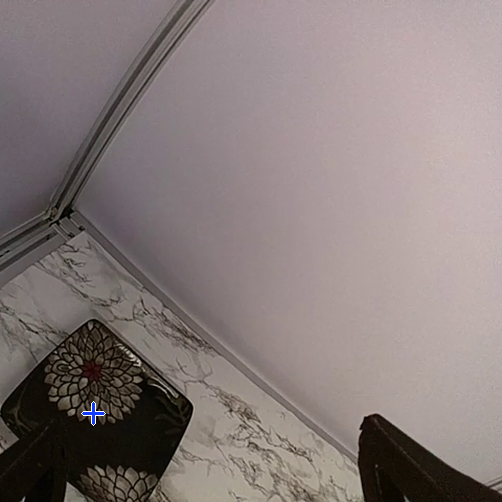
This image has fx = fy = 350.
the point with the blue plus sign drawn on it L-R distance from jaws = left: 14 cm
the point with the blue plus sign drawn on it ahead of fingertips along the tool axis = 21 cm
